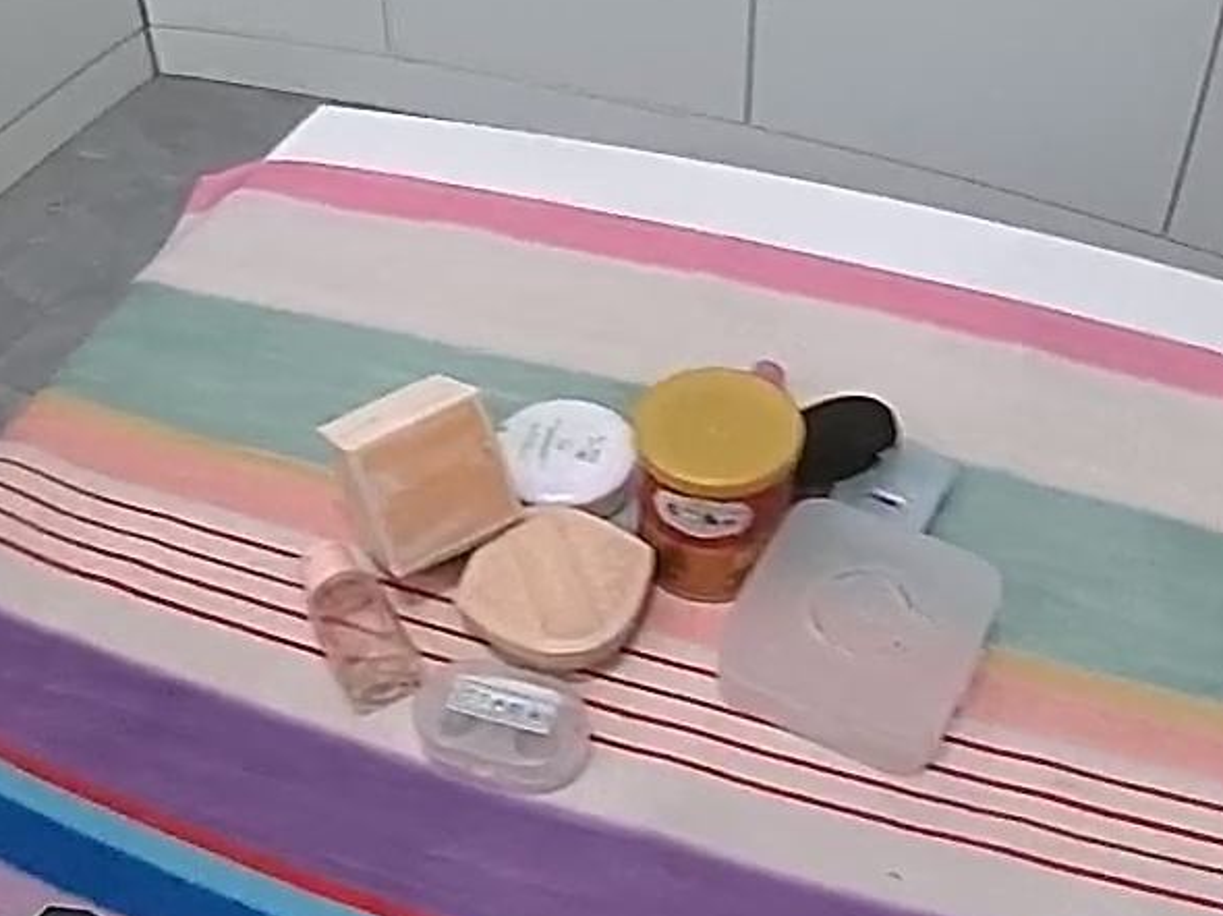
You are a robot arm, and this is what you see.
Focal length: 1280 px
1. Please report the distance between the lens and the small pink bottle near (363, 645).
approximately 43.2cm
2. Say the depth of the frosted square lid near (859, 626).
approximately 41.7cm
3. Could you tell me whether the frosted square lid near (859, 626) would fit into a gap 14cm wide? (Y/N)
Y
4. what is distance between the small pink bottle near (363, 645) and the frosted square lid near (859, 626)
approximately 16.8cm
